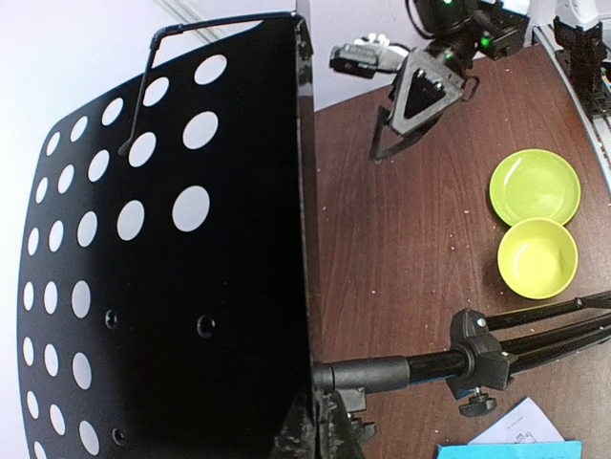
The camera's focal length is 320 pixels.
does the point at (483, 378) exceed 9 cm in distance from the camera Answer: Yes
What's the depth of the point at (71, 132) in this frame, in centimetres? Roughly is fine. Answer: Depth: 19 cm.
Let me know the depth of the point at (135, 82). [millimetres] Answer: The depth is 175 mm.
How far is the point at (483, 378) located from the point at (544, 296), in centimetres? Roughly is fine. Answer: Looks like 26 cm.
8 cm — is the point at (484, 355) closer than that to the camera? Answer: No
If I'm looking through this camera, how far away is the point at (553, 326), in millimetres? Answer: The camera is 342 mm from the point at (553, 326).
